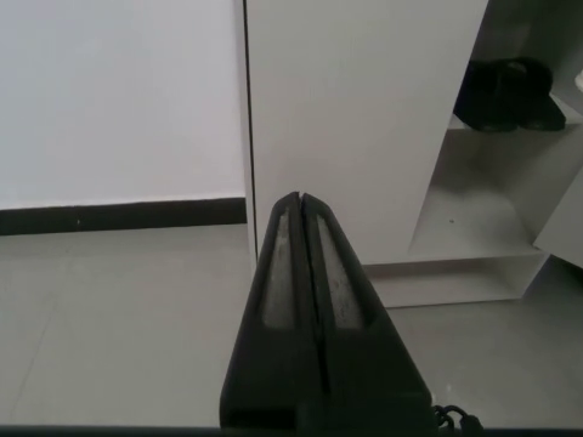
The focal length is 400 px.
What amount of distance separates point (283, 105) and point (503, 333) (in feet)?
1.704

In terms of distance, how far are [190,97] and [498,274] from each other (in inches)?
23.40

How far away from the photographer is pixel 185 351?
60.0cm

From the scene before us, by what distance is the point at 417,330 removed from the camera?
646 millimetres

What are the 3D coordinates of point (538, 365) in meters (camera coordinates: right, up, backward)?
(0.367, -0.220, -0.611)

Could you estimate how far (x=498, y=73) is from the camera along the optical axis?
1.840ft

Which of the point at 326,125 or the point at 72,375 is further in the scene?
the point at 72,375

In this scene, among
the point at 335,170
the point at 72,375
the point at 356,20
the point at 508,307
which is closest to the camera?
the point at 356,20

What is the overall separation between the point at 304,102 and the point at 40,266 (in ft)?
1.995

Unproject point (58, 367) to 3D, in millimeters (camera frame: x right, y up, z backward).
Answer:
(-348, -223, -572)

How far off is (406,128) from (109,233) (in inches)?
23.83

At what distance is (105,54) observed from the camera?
1.878 ft

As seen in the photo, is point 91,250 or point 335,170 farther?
point 91,250

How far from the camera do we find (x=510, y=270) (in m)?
0.679

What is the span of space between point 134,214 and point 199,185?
0.478 feet

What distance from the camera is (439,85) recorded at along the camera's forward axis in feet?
1.343

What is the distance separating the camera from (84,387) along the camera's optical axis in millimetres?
550

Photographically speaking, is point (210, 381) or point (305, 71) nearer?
point (305, 71)

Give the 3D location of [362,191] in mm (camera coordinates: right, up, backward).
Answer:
(84, 32, -486)

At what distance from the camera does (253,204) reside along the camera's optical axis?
470 millimetres

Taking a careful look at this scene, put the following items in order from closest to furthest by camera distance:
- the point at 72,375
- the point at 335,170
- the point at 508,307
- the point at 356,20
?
the point at 356,20 → the point at 335,170 → the point at 72,375 → the point at 508,307

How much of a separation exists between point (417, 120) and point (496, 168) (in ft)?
1.172

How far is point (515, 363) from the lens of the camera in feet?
2.009
